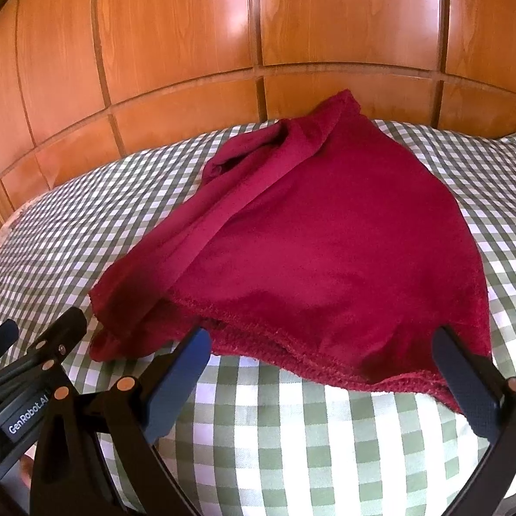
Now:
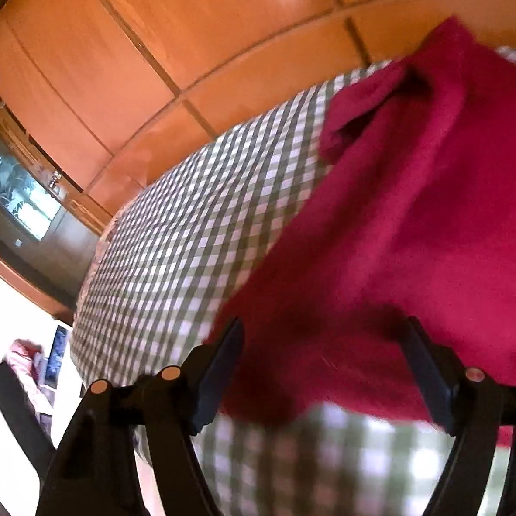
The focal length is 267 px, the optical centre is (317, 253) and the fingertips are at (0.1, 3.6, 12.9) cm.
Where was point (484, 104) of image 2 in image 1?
[331, 156]
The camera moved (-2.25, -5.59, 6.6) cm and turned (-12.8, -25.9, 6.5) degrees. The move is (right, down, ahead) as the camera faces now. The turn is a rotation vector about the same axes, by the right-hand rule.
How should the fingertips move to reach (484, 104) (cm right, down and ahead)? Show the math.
Same point in image 1: (331, 156)
Lens distortion: too large to triangulate
Depth by eye ~ 16.5 cm
Right of the camera ~ 13.9 cm
Down from the camera ~ -12.4 cm
From the fingertips = (right, down, depth) - fingertips = (13.9, -12.4, 16.5) - (0.1, 3.6, 12.9) = (13.8, -16.0, 3.6) cm
Would closing now pinch that exact spot? no
